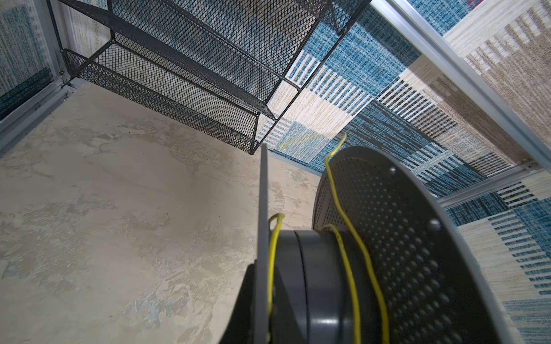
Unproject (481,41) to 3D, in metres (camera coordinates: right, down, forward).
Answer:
(0.409, -0.219, 0.362)

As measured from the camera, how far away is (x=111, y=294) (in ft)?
0.843

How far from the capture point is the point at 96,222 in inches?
11.38

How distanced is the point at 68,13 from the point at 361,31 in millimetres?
537

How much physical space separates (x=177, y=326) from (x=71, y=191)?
0.811 ft

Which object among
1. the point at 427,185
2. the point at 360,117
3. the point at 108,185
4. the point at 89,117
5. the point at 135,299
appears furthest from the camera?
the point at 427,185

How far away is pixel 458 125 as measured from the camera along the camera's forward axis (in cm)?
51.2

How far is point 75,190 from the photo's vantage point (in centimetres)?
29.6

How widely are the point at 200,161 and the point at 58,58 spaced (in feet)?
1.112

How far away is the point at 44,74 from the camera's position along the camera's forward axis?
38.9cm

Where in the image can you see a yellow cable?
(349, 270)

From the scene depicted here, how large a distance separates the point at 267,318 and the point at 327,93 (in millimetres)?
478

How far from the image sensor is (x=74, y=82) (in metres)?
0.392

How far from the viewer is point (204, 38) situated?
38.3 cm

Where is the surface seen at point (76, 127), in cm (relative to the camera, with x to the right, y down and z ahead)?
(-33.6, -6.5, 34.5)

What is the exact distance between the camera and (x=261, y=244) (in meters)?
0.075

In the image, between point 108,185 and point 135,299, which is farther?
point 108,185

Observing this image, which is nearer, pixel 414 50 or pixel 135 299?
pixel 135 299
